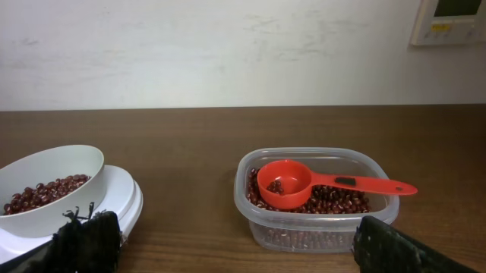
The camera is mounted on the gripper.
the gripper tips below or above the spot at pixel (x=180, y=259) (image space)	above
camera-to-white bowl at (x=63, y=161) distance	12.8 in
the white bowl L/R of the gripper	left
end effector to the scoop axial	6.7 in
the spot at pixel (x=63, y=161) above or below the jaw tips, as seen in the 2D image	above
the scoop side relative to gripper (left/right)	right
